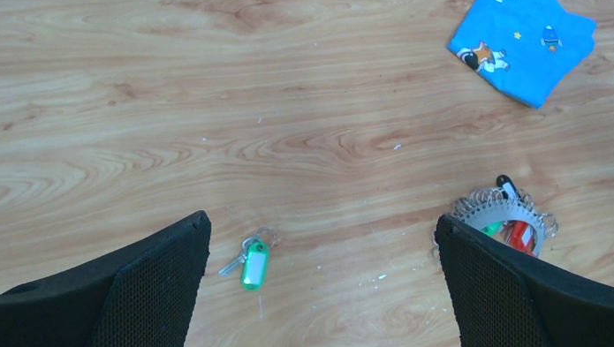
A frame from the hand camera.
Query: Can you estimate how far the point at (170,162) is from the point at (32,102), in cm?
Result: 15.1 cm
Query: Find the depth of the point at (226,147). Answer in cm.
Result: 41.9 cm
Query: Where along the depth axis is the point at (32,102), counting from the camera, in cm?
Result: 39.6 cm
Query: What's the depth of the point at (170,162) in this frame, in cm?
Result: 40.4 cm
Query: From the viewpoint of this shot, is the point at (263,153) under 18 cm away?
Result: nope
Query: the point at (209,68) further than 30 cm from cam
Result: yep
